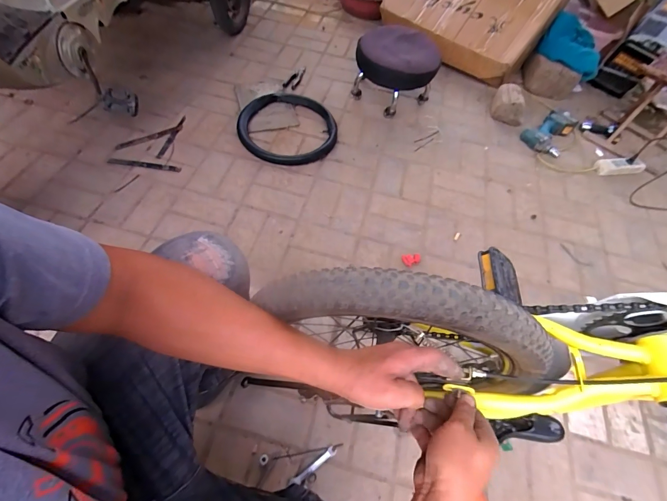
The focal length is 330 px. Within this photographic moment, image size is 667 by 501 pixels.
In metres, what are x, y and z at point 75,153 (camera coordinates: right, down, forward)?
(-0.864, -0.326, 1.092)

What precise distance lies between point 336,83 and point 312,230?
2.533ft

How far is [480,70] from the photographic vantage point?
1.409 metres

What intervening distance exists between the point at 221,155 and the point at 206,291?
0.908m

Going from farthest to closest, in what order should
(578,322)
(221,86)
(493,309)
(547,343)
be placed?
(221,86), (578,322), (547,343), (493,309)

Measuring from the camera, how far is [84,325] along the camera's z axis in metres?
0.285

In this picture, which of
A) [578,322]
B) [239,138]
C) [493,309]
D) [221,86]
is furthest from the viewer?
[221,86]

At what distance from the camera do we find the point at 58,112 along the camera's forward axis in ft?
3.833

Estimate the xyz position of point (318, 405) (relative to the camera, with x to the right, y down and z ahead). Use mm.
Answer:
(-34, 355, 751)

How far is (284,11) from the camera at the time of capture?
5.718 ft

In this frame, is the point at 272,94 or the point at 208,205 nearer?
the point at 208,205

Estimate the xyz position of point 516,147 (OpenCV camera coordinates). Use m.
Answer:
(0.725, -0.406, 1.292)

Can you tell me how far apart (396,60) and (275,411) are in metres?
1.240

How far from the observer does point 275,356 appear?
0.325 metres

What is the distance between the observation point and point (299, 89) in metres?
1.378

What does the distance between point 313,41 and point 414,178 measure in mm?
980

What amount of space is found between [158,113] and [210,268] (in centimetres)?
115.9

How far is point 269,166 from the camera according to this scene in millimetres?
1131

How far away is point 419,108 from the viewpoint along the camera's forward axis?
137.2cm

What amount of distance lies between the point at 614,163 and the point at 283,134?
1.260m

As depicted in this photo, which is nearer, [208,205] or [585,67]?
[208,205]

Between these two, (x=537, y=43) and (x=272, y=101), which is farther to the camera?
(x=537, y=43)

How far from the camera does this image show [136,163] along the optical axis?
1.079m
